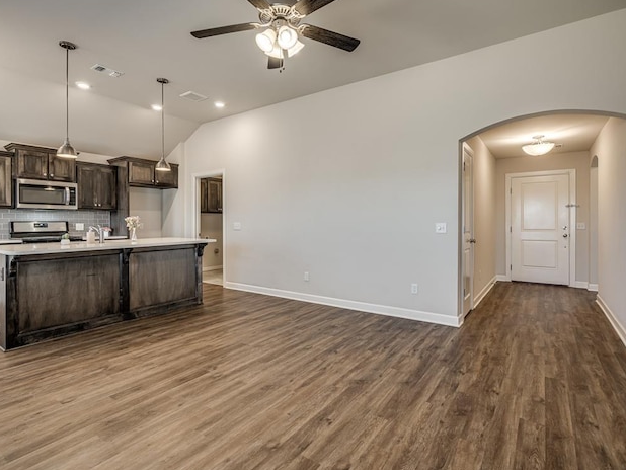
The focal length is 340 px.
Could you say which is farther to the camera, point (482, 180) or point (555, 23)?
point (482, 180)

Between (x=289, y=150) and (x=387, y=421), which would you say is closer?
(x=387, y=421)

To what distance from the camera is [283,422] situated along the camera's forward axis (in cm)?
217

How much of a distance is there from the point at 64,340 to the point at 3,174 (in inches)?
135

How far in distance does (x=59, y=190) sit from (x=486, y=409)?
22.5 ft

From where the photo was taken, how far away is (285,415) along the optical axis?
2248mm

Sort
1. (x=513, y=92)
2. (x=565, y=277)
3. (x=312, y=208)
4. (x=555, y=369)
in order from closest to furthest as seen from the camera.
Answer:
(x=555, y=369)
(x=513, y=92)
(x=312, y=208)
(x=565, y=277)

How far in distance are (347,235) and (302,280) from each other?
1.10 meters

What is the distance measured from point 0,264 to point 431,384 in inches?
165

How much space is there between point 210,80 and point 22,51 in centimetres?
205

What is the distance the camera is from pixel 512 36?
3576 mm

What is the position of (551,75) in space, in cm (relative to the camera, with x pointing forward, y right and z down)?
(345, 239, -160)

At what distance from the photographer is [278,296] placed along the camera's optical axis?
568 centimetres

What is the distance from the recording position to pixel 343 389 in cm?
261

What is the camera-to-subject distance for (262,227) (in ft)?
19.3

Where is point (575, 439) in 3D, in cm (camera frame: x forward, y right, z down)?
(203, 154, 119)

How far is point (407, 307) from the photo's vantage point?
14.5 ft

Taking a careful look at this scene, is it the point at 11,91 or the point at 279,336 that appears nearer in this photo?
the point at 279,336

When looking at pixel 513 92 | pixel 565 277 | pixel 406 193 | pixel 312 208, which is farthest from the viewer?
pixel 565 277

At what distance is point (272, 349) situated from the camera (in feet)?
11.0

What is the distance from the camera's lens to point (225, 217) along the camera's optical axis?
21.1ft

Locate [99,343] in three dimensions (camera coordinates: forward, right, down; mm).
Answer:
(3505, -2175, 1109)

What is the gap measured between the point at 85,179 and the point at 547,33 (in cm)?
715
